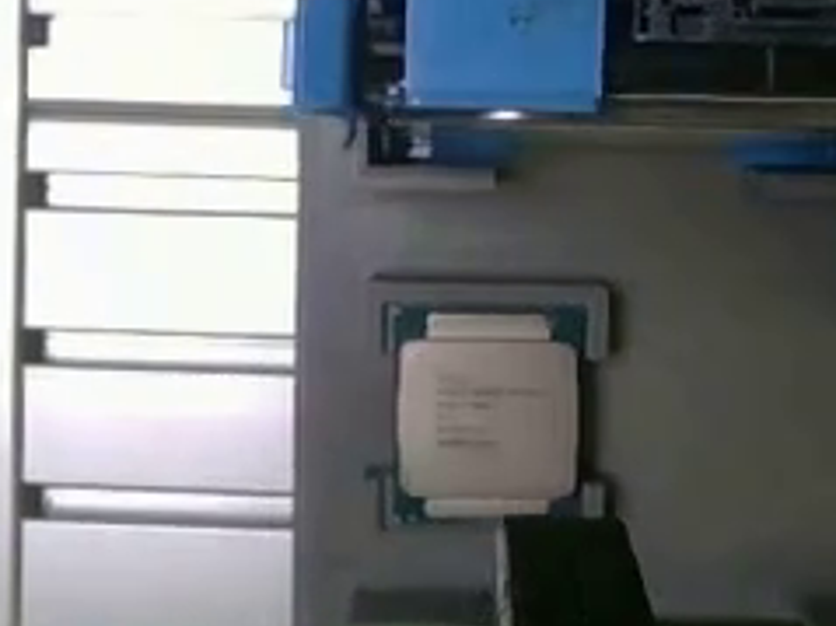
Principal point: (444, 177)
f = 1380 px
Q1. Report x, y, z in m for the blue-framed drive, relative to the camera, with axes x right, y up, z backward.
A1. (0.038, 0.018, -0.185)

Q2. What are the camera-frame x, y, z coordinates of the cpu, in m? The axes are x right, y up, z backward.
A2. (0.009, -0.056, -0.323)

